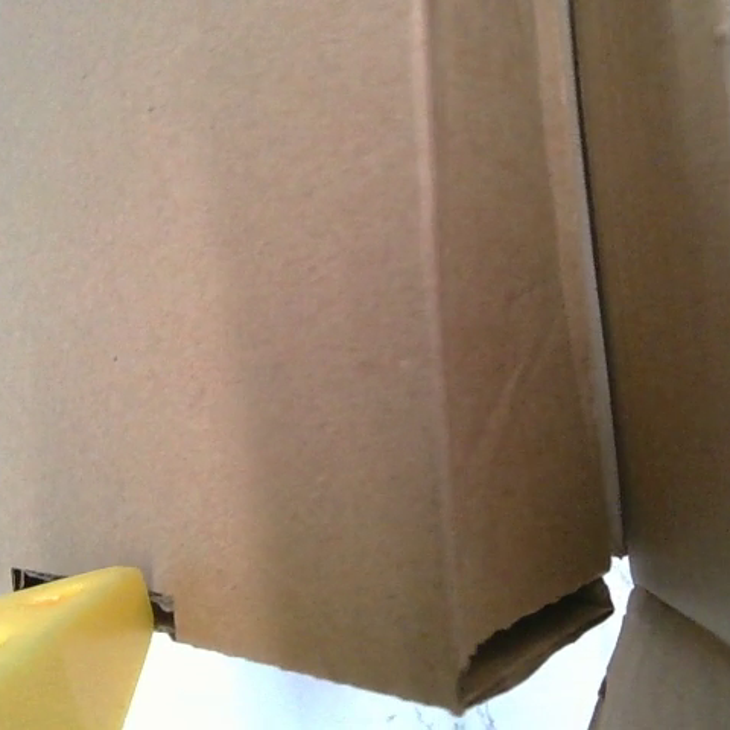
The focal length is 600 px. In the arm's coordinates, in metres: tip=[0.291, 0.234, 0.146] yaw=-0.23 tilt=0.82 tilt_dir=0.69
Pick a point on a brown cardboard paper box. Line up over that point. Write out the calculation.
Brown cardboard paper box: pixel (276, 353)
Where the gripper would land: (406, 601)
Offset right in the image ~ -0.024 m
Offset up in the image ~ 0.036 m
Image right, in the arm's axes = (cos(yaw), sin(yaw)) = (cos(-0.23), sin(-0.23)) = (0.974, -0.228)
Image up, in the arm's axes = (-sin(yaw), cos(yaw)) = (0.228, 0.974)
Move = offset right * image right + offset up * image up = -0.024 * (0.974, -0.228) + 0.036 * (0.228, 0.974) = (-0.015, 0.041) m
Goal = tip + move = (0.291, 0.234) + (-0.015, 0.041) = (0.276, 0.275) m
Length of the move = sqrt((-0.015)**2 + 0.041**2) = 0.044 m
Lined up already (within 0.02 m)? 0.044 >= 0.02, so no
